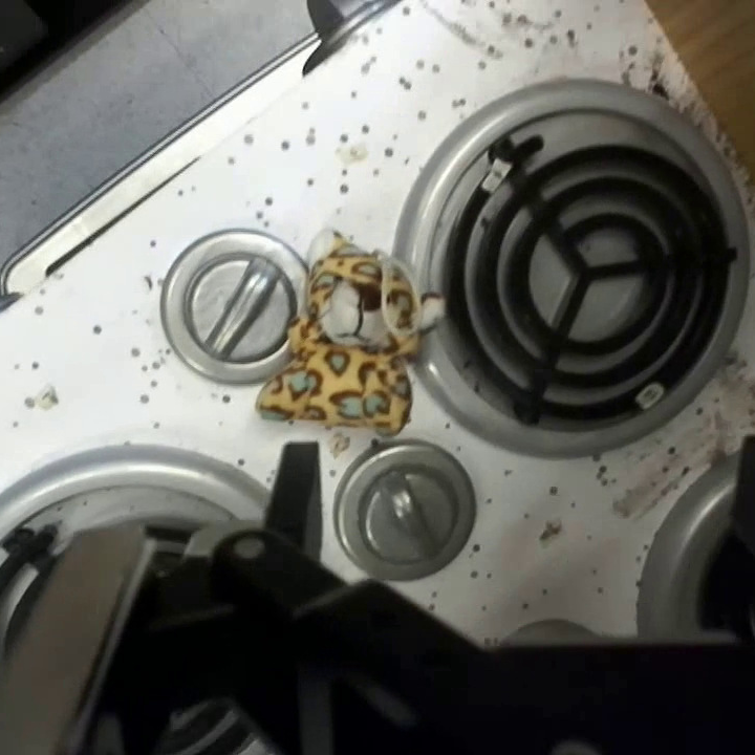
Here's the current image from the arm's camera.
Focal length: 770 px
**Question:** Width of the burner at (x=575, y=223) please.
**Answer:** 11.1 cm

